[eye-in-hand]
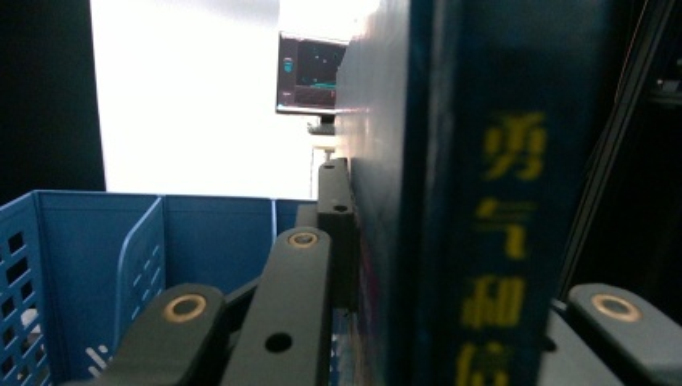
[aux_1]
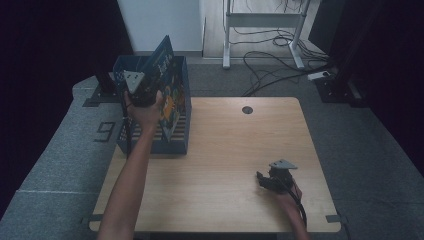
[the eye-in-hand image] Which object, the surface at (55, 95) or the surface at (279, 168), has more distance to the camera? the surface at (279, 168)
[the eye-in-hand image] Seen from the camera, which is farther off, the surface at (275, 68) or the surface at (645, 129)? the surface at (275, 68)
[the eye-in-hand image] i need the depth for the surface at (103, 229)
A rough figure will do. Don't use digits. twenty-six centimetres
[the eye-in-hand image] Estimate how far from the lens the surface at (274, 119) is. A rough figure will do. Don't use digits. one hundred sixty-one centimetres
